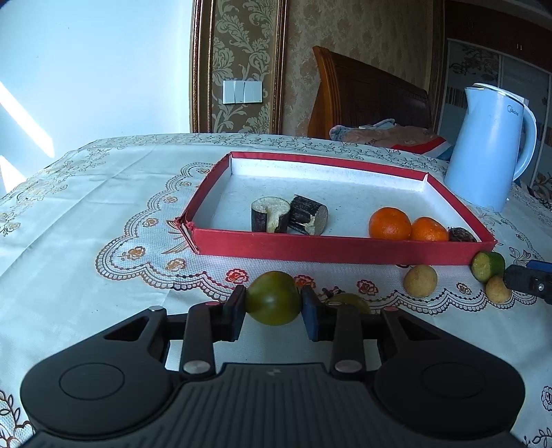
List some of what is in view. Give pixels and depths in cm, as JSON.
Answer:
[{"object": "green fruit", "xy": [273, 298], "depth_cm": 13.3}, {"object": "red tray", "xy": [338, 246], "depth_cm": 20.5}]

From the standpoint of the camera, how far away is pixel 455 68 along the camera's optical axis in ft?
7.698

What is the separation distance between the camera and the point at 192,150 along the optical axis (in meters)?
0.474

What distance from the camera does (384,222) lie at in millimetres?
227

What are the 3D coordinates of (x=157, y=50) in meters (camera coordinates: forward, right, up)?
(0.640, -0.384, 0.592)

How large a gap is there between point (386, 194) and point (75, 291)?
390 mm

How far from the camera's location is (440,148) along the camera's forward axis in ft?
4.772

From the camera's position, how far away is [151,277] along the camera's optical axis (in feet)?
0.622

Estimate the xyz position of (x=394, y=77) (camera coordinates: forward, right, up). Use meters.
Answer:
(1.533, 0.902, 1.134)

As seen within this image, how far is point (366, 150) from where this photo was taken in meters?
0.582

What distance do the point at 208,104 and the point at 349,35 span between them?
3.308 ft

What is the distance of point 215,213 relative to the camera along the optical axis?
0.905ft

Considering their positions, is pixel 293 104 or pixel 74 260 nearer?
pixel 74 260

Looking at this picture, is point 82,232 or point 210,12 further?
point 210,12

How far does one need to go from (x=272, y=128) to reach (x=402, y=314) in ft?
3.559

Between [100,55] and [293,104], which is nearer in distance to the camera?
[100,55]

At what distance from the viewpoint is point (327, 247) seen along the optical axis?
0.205m

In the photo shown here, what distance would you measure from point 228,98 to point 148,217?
758 millimetres
